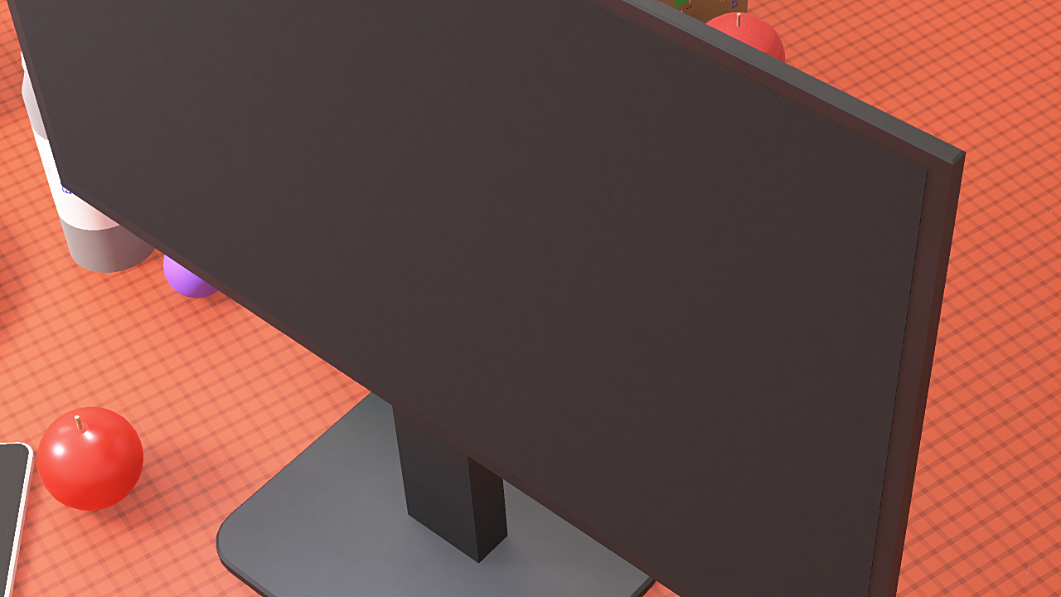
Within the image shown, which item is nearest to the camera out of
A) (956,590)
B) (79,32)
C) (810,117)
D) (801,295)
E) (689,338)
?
(810,117)

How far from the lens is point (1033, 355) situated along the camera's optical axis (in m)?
1.241

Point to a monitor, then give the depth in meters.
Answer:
(533, 283), 0.898 meters

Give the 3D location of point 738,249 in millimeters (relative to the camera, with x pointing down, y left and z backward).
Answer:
(-19, -81, -779)

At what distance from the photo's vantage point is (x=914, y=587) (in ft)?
3.706

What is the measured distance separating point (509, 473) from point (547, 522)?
0.459ft

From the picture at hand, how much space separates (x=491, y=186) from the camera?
87.2cm

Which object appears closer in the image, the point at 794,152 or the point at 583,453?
the point at 794,152

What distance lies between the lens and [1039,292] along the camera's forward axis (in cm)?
127.6

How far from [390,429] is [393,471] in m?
0.032

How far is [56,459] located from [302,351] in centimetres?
18.2

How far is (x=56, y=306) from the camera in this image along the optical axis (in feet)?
4.282

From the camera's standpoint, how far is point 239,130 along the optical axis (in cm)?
100.0

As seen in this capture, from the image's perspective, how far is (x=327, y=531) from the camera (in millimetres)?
1161

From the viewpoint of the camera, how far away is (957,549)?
1.146 meters

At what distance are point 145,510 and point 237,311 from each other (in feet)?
0.532

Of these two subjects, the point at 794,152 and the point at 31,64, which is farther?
the point at 31,64

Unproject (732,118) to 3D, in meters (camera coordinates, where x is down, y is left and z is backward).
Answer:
(-0.065, -0.074, -0.734)
